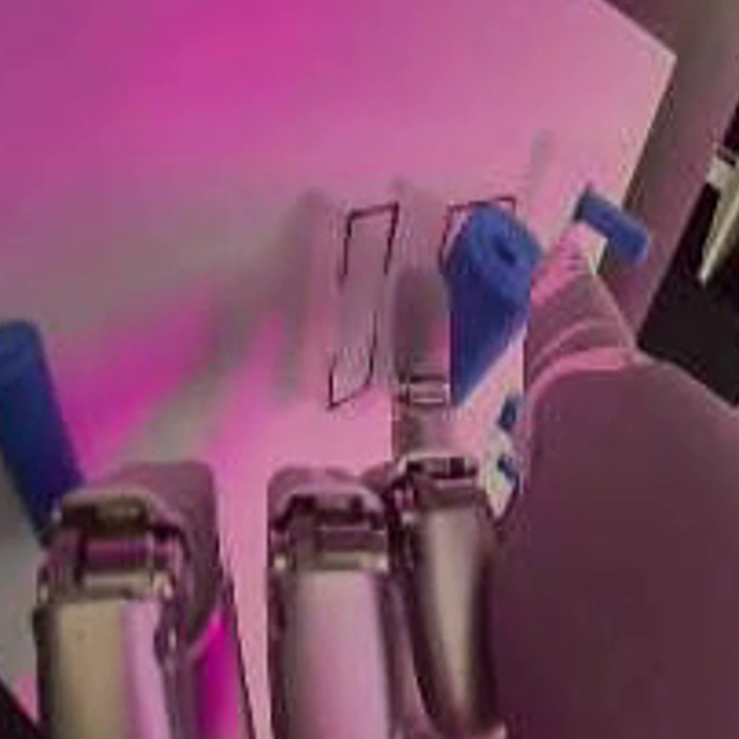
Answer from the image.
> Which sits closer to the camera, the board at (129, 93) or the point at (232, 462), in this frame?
board at (129, 93)
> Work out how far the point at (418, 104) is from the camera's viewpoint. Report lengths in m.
0.140
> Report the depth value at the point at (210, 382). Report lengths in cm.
13.5
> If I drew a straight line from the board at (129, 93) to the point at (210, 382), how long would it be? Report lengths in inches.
2.6
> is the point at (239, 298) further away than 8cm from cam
yes
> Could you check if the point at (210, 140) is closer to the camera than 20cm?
yes
